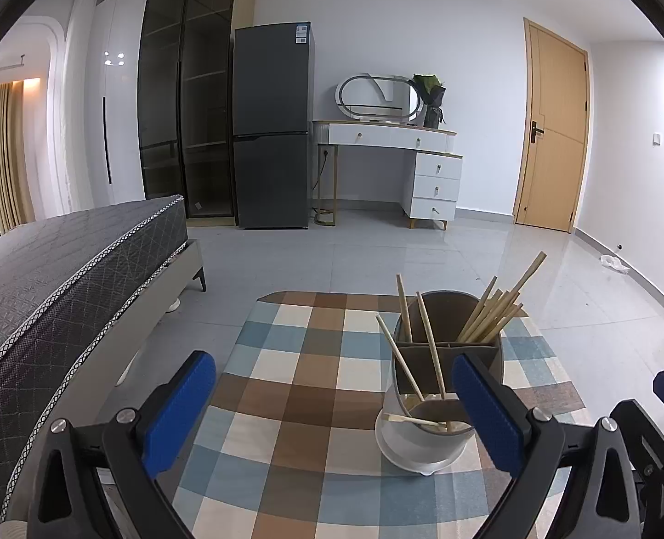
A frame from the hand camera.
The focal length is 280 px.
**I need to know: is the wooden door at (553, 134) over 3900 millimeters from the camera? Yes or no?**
no

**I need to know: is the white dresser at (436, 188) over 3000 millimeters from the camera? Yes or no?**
no

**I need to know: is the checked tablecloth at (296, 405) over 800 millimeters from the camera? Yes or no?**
no

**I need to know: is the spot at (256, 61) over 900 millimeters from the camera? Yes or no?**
yes

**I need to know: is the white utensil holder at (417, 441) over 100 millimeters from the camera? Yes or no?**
yes

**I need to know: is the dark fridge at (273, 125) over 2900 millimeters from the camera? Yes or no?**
no

